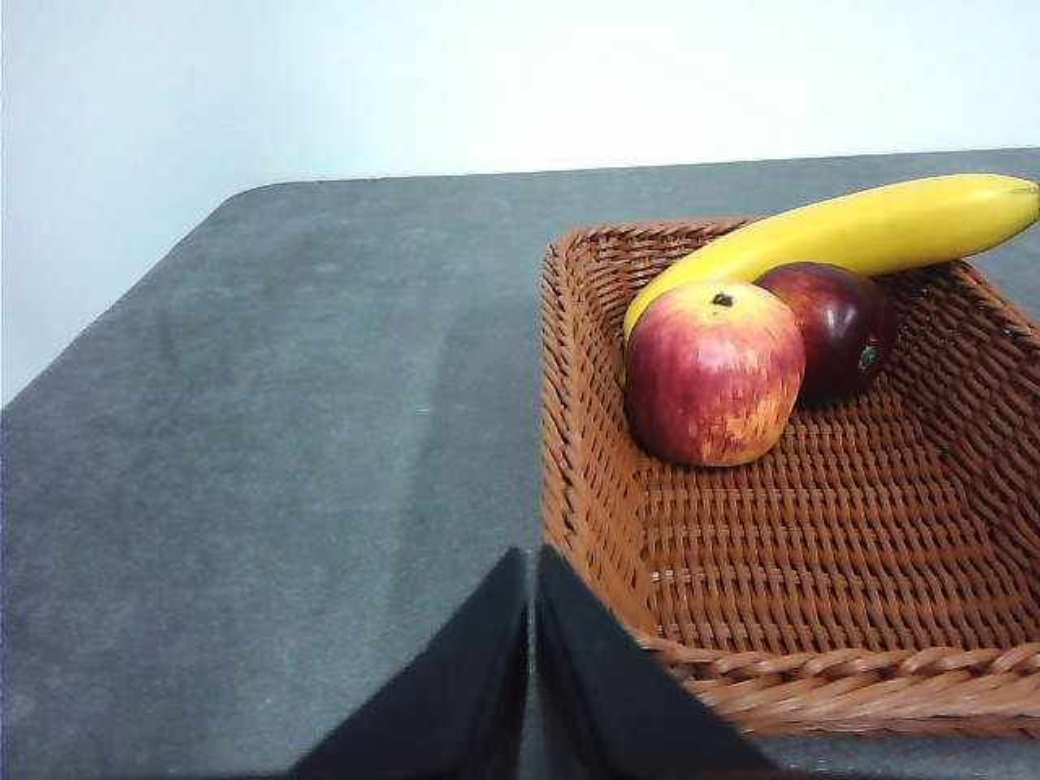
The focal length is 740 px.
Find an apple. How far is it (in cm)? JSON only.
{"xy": [712, 353], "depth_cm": 27.2}
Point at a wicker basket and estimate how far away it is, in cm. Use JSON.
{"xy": [839, 584], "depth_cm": 25.7}
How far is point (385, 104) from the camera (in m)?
0.663
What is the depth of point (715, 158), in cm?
68.8
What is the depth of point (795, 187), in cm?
63.1
